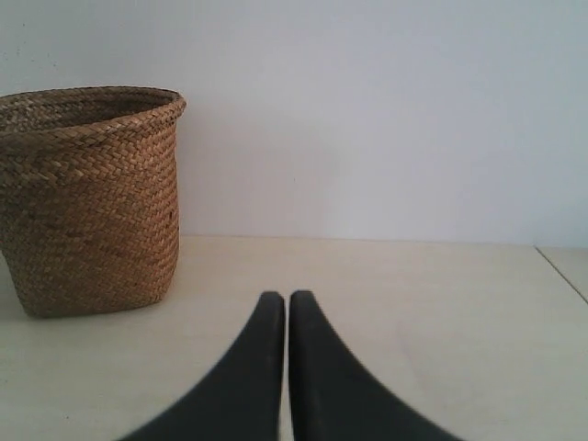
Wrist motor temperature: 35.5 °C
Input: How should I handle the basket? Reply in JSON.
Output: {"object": "basket", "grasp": "pinch the rim", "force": "gentle", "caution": "avoid crushing the weave"}
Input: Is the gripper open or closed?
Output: The gripper is closed or very nearly so.
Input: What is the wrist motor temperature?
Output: 35.5 °C
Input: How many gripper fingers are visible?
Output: There are two gripper fingers visible.
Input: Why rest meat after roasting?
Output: Resting helps the meat keep its juices when it is cut.
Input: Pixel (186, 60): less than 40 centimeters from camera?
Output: no
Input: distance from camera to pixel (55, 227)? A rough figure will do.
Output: 46 centimeters
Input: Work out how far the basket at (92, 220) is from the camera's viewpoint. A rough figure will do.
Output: 47 centimeters
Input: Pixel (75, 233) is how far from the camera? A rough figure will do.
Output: 47 centimeters
